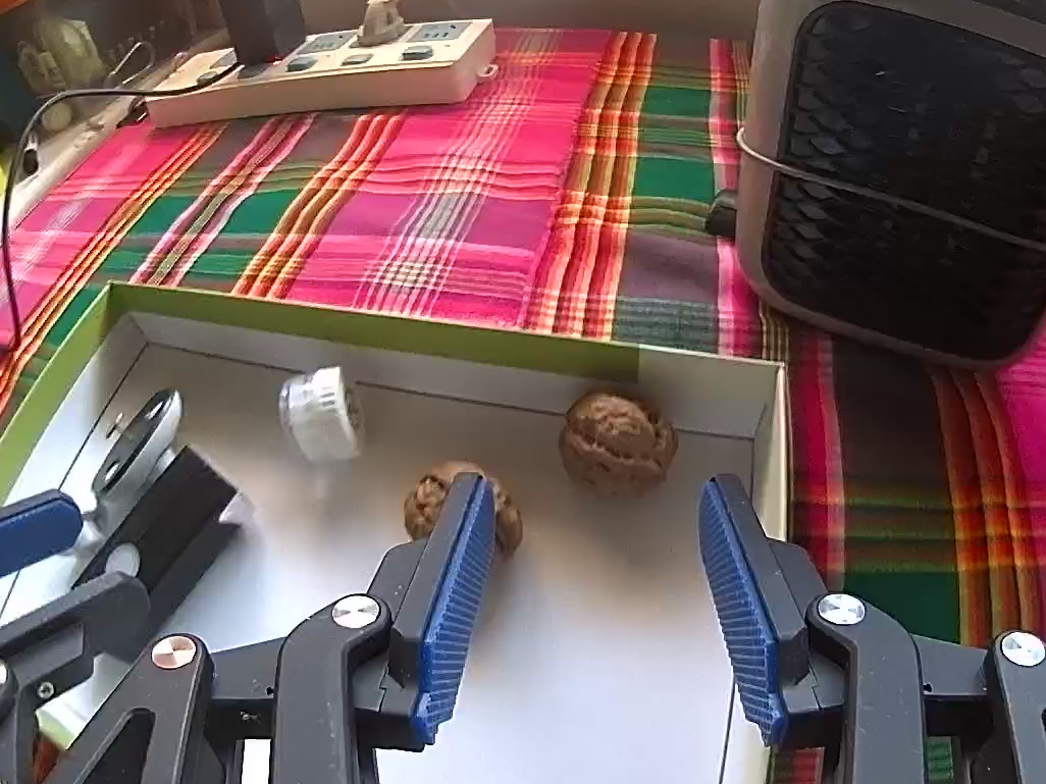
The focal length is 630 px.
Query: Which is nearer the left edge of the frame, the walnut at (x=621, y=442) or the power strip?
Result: the power strip
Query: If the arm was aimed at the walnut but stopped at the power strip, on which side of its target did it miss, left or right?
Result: left
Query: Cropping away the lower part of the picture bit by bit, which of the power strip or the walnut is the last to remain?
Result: the power strip
